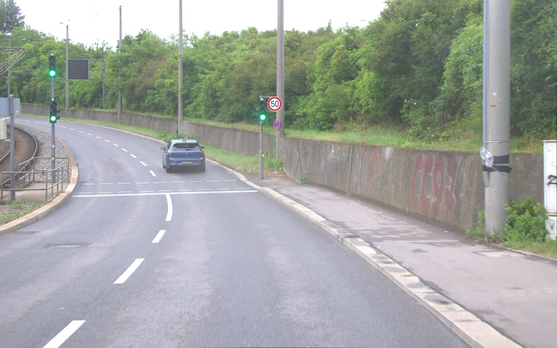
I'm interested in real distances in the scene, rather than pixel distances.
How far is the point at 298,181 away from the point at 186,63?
42429 millimetres

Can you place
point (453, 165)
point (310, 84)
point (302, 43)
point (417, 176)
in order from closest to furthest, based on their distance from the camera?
1. point (453, 165)
2. point (417, 176)
3. point (310, 84)
4. point (302, 43)

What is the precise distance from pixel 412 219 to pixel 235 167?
24069mm

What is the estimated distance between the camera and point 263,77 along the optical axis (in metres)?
49.1

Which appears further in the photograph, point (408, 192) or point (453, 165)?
point (408, 192)

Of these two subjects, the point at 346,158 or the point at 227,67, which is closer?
the point at 346,158

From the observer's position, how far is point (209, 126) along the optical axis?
63224 mm

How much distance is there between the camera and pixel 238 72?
175 ft

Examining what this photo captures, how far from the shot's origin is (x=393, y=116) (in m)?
33.9

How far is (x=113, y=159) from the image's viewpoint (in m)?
50.8

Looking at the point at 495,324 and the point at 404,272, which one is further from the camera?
the point at 404,272

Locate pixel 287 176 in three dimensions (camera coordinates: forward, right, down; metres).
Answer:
(39.39, 0.41, 0.22)

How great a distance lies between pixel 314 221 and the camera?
2165 centimetres

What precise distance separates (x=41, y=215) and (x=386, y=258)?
1281cm

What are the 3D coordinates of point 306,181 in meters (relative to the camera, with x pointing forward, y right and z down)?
(35.61, 1.07, 0.41)

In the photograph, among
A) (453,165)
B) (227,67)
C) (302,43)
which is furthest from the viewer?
(227,67)

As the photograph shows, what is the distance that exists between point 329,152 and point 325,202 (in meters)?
8.30

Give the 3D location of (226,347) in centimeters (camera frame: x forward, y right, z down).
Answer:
(780, -39, 138)

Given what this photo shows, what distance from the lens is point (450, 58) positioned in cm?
2550

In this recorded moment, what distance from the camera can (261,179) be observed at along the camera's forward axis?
3836 centimetres

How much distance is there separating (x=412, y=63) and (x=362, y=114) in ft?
35.6

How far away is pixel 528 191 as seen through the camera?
15738 millimetres

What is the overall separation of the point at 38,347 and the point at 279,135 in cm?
3758
